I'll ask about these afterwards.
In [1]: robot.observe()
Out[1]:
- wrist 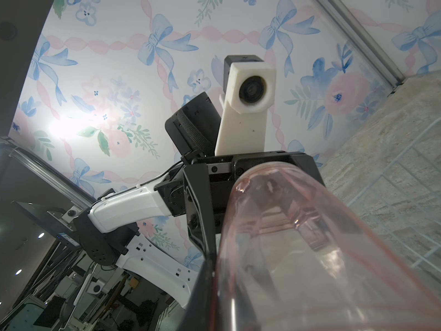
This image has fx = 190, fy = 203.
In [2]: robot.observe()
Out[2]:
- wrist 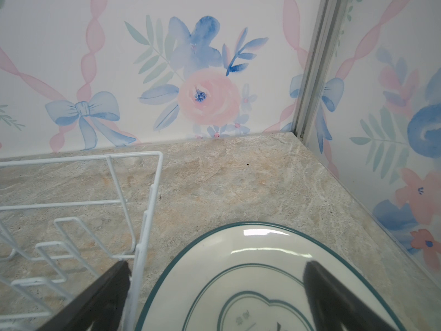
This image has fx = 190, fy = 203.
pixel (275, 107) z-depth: 46.9 cm
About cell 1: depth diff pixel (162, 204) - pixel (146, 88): -30.7 cm
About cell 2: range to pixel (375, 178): 32.1 cm
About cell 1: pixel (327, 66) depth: 60.6 cm
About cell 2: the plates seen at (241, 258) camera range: 19.3 cm
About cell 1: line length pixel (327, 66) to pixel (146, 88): 59.1 cm
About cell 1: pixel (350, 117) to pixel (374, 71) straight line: 14.5 cm
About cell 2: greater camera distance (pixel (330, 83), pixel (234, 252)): pixel (330, 83)
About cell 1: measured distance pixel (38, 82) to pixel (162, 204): 67.8 cm
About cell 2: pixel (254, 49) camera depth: 38.9 cm
